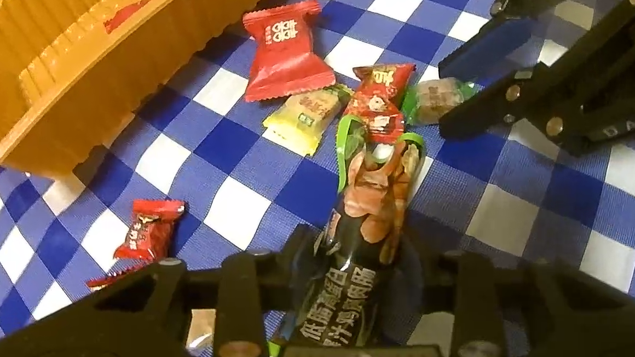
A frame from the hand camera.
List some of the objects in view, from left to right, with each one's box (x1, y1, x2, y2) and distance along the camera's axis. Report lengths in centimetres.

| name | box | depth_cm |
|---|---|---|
| red candy wrapper | [114, 200, 185, 263] | 16.8 |
| yellow candy packet | [263, 84, 353, 156] | 20.3 |
| red candy wrapper | [345, 64, 415, 143] | 19.3 |
| green candy packet | [402, 78, 480, 125] | 19.4 |

